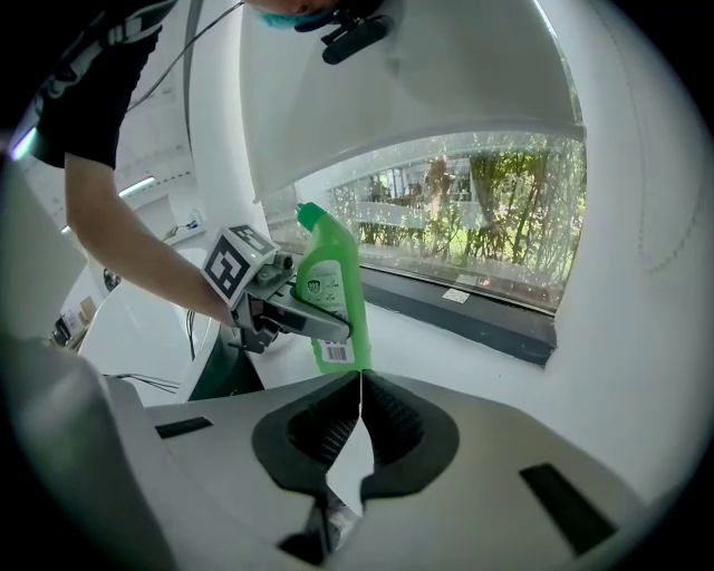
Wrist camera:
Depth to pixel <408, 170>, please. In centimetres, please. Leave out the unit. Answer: 26.6
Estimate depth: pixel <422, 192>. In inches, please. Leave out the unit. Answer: 10.9
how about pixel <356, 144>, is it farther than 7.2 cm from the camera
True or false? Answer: True.
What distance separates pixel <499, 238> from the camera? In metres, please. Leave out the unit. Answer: 0.226
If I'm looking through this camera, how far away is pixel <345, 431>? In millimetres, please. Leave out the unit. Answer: 82
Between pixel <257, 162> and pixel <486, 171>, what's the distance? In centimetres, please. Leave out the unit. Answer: 50.4
